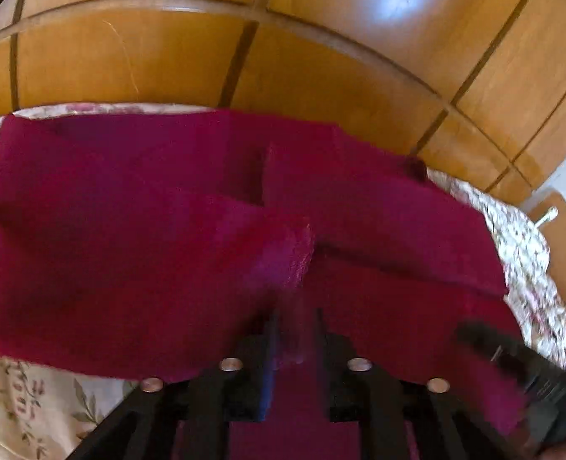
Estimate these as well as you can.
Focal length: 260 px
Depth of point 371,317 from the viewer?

About 16.3 centimeters

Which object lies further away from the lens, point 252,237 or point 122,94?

Point 122,94

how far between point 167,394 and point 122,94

About 39.3 centimeters

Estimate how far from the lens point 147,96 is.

About 30.3 centimeters

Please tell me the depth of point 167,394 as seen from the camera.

About 6.3 centimeters

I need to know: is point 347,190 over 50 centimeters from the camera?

No

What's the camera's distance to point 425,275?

About 20.9 centimeters

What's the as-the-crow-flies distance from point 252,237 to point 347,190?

About 10.9 centimeters

